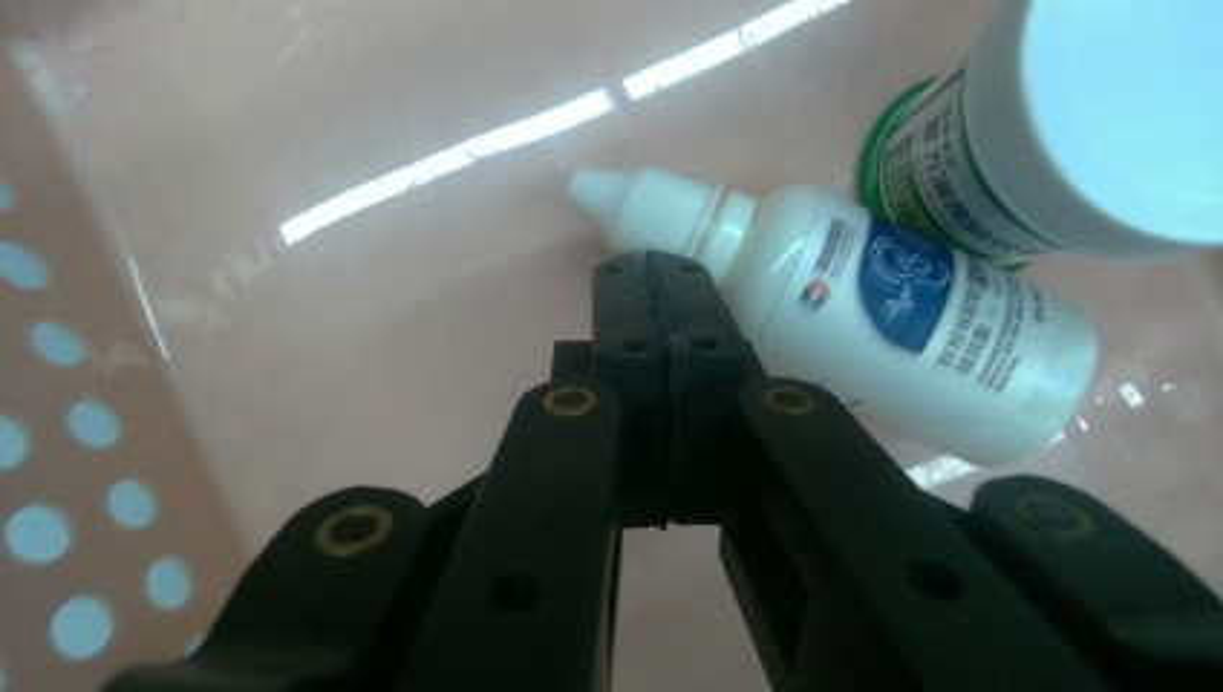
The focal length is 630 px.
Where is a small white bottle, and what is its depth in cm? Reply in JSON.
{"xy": [881, 315], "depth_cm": 9.4}
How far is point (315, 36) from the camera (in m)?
0.124
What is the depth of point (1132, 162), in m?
0.067
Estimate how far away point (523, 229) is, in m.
0.124
